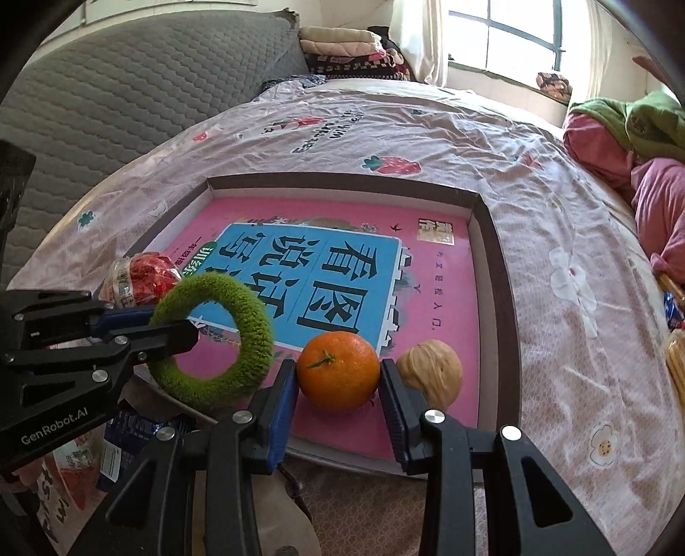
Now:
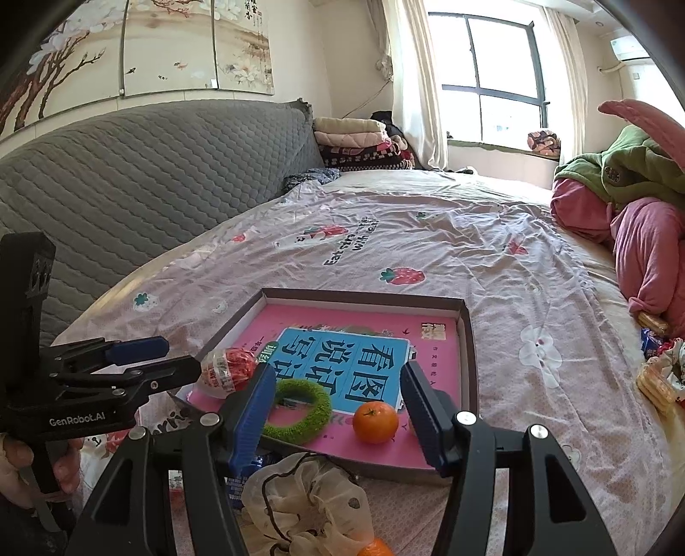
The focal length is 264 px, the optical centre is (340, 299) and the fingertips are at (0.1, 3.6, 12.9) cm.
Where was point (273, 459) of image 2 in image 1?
[185, 427]
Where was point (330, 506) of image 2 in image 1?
out of view
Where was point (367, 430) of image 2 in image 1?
[320, 391]
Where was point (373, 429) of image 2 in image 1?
[330, 389]
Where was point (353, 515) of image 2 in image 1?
out of view
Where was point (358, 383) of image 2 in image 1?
[320, 300]
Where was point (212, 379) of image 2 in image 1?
[112, 301]
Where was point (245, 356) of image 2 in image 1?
[155, 264]
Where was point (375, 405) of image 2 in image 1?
[337, 343]
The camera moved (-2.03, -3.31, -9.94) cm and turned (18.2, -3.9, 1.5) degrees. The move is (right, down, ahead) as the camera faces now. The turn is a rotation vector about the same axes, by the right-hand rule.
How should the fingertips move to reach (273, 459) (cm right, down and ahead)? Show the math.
Same point in image 1: (185, 427)
Lens distortion: too large to triangulate
Depth by eye ≈ 18.5 cm
Right of the camera ≈ -5.6 cm
Down from the camera ≈ 13.4 cm
From the fingertips = (right, down, depth) - fingertips = (-5.6, 13.4, 18.5) - (0.1, 3.6, 12.9) = (-5.7, 9.8, 5.6) cm
Between the fingers? no
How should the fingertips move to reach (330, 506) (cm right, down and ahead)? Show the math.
Same point in image 1: out of view, so can't triangulate
Depth by eye ≈ 11.9 cm
Right of the camera ≈ -0.6 cm
Down from the camera ≈ 12.2 cm
From the fingertips = (right, down, depth) - fingertips = (-0.6, 12.2, 11.9) - (0.1, 3.6, 12.9) = (-0.7, 8.6, -1.0) cm
Between the fingers? no
